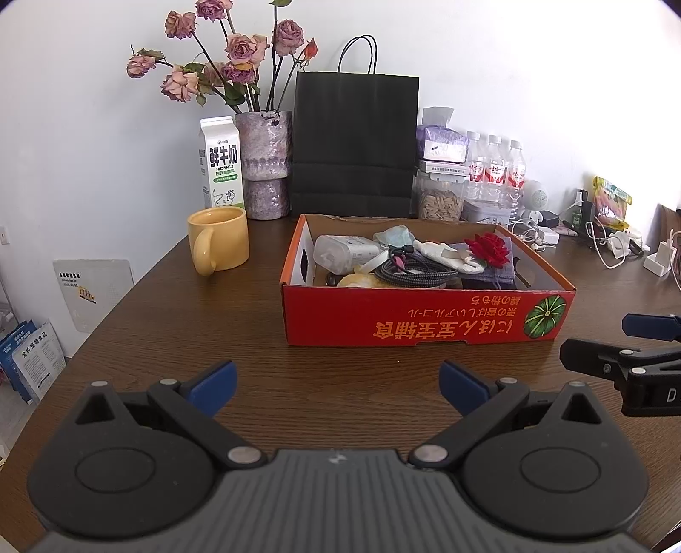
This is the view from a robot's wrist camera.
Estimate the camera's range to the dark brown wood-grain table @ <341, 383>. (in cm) approx. 27.5 centimeters
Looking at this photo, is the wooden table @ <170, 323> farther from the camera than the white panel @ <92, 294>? no
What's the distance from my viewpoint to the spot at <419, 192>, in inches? approx. 25.8 inches
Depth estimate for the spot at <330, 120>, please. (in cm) approx. 58.5 centimeters
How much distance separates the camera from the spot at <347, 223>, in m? approx. 0.483 meters
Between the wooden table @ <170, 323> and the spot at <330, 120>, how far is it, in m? approx. 0.487 meters
